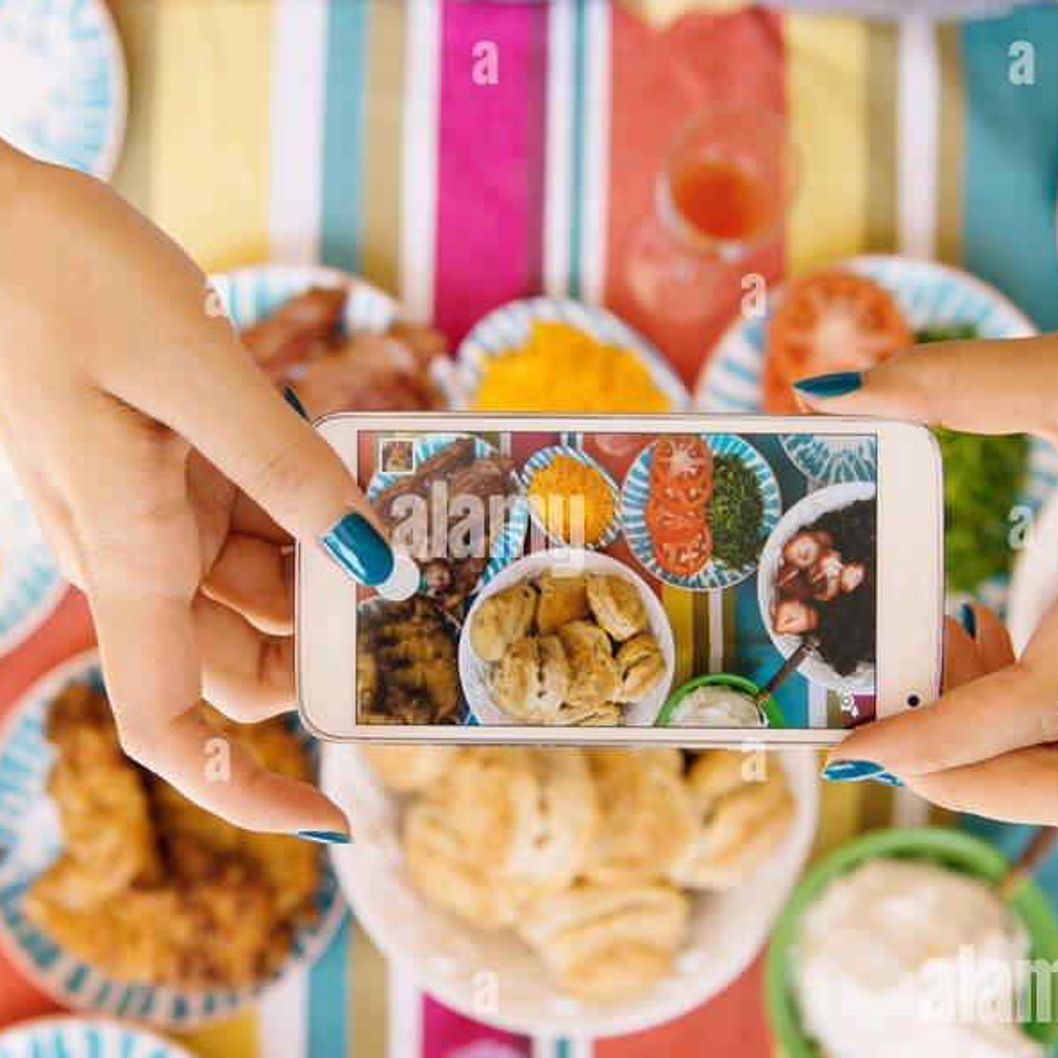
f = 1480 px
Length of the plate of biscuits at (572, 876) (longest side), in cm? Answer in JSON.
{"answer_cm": 23.5}
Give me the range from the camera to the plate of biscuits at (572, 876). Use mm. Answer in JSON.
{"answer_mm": 751}
